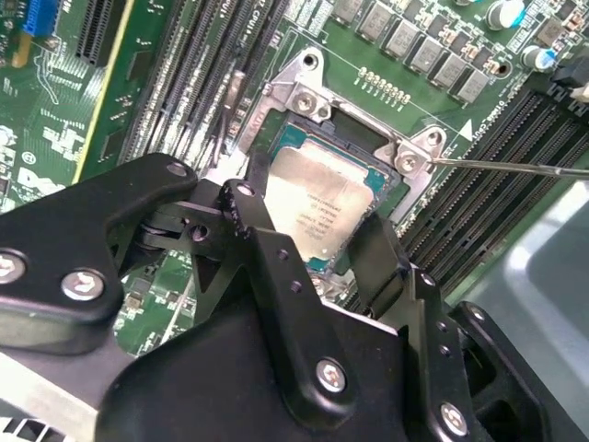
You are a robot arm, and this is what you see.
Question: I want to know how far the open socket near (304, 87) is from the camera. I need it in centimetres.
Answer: Close to 13.4 centimetres.

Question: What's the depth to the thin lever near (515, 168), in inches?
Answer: Estimated at 4.2 inches.

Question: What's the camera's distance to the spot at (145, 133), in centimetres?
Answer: Roughly 14.3 centimetres.

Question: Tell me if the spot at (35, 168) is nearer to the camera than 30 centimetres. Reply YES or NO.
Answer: YES.

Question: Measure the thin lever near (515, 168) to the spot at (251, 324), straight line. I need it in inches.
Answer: About 3.5 inches apart.

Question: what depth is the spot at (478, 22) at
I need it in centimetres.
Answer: I'd say 12.5 centimetres.

